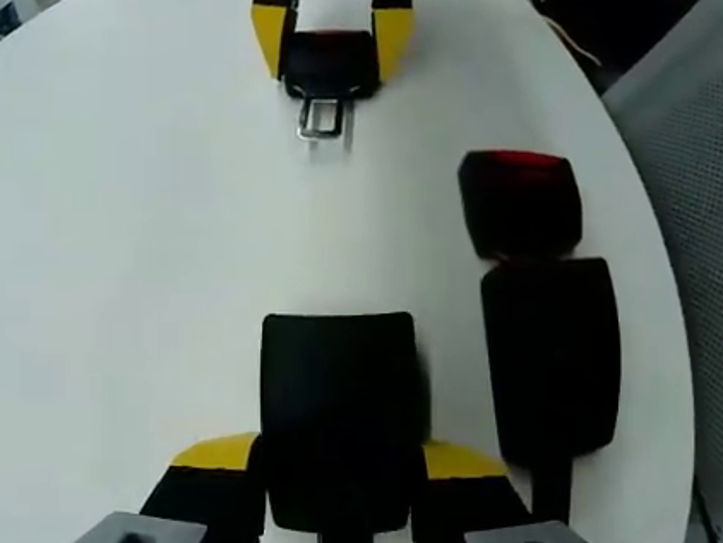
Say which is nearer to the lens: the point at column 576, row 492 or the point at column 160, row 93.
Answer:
point at column 576, row 492
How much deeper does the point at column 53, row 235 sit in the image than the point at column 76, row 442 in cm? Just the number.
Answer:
3.7
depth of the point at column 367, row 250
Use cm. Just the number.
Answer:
15.6
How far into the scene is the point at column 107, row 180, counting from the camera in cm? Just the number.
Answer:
16.8
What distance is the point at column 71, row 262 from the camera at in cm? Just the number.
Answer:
15.0
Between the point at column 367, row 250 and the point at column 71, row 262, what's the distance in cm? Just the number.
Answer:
15.8
